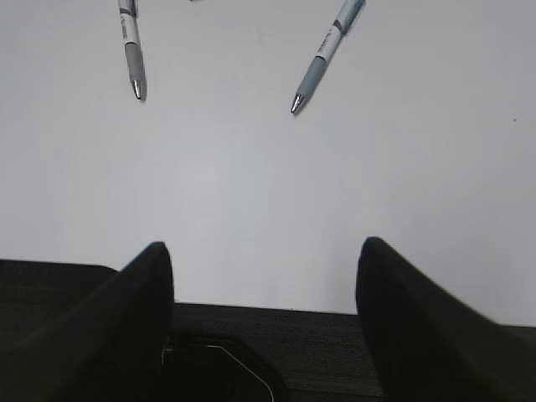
### Estimate the gripper-frame move that brings the fingertips to the pen at column 321, row 58.
right by 5.2 cm; up by 2.7 cm; forward by 26.2 cm

